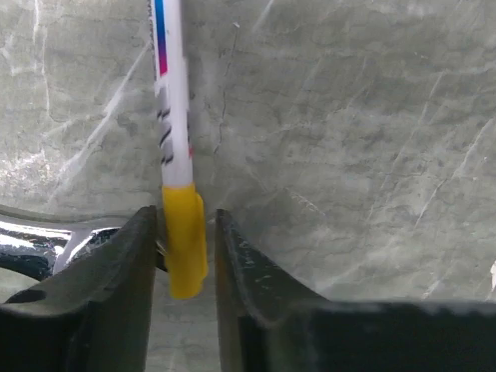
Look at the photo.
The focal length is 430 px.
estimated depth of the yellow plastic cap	16.0 cm
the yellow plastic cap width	1.4 cm
